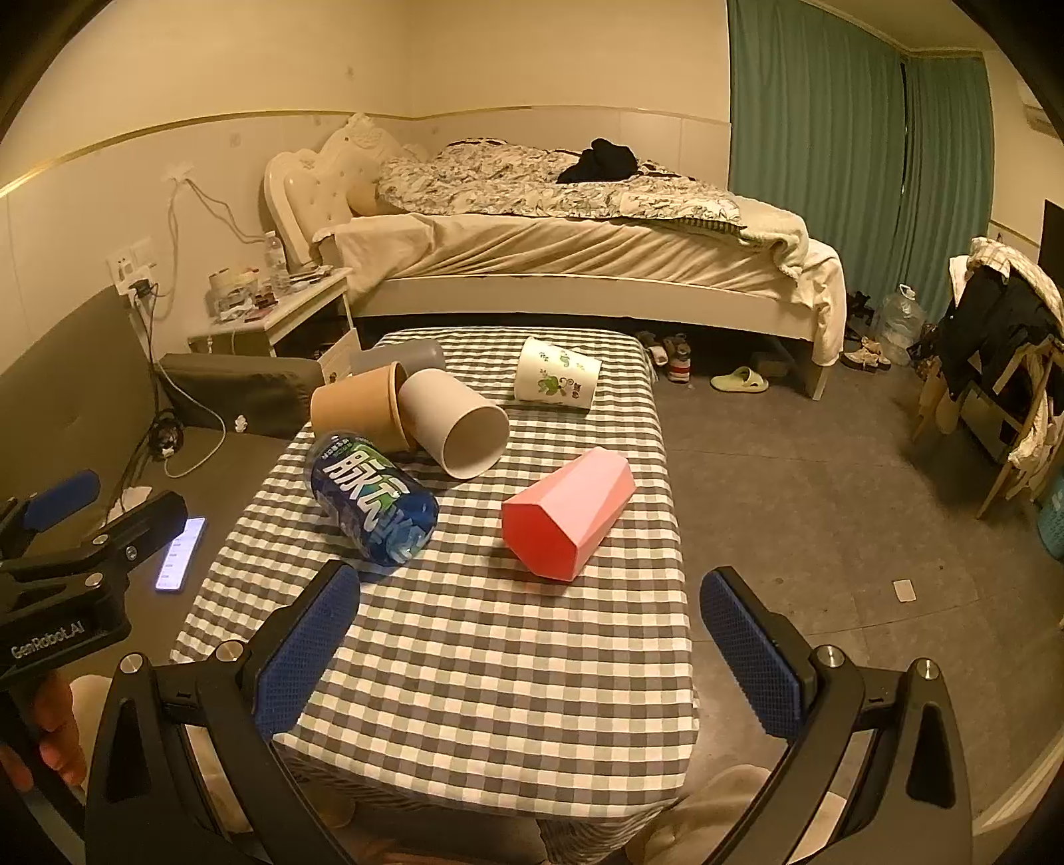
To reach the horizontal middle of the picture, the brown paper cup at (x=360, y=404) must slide right.
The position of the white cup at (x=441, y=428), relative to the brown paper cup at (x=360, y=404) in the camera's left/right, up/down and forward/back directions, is 8 centimetres to the right, 2 centimetres down and 1 centimetre back.
